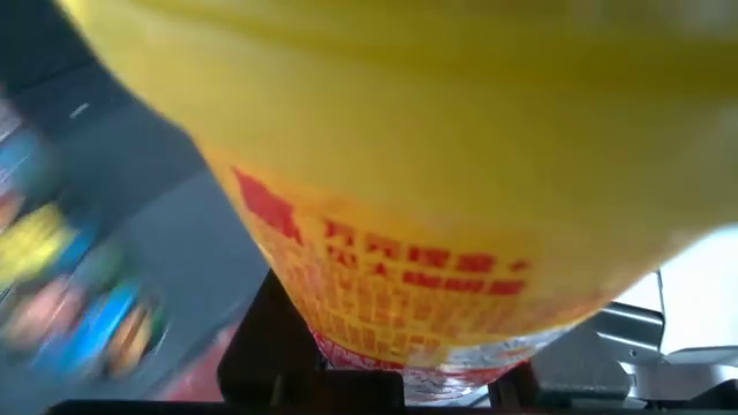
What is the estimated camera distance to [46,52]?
35.6 cm

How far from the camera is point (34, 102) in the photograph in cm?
36.8

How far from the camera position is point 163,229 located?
31.7 centimetres
